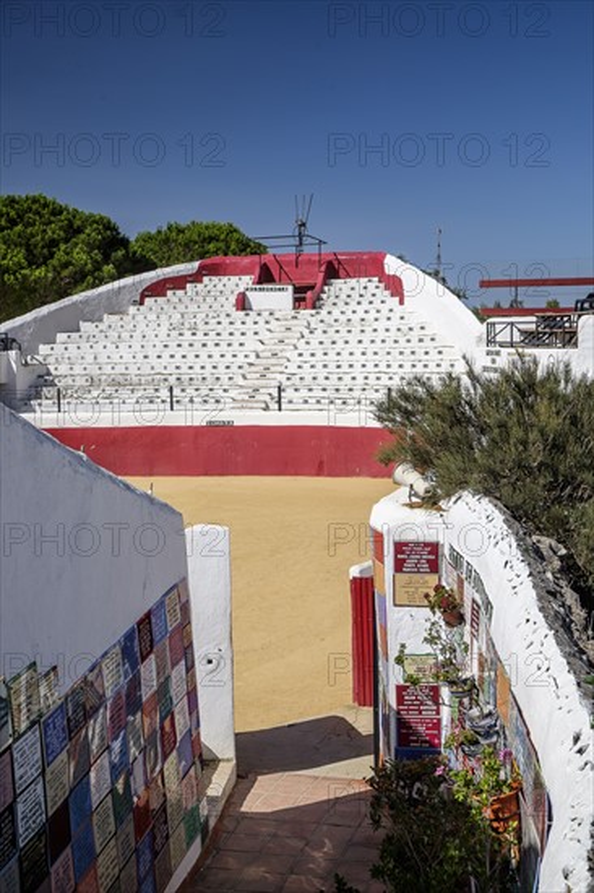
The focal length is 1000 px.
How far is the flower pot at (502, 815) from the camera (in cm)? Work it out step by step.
Edges: (503, 793), (503, 833)
True span ≈ 14.1 cm
Span in pixels = 833 - 793 = 40 px
Distance = focal length * true span / span in pixels = 1000 * 14.1 / 40 = 352.5 cm
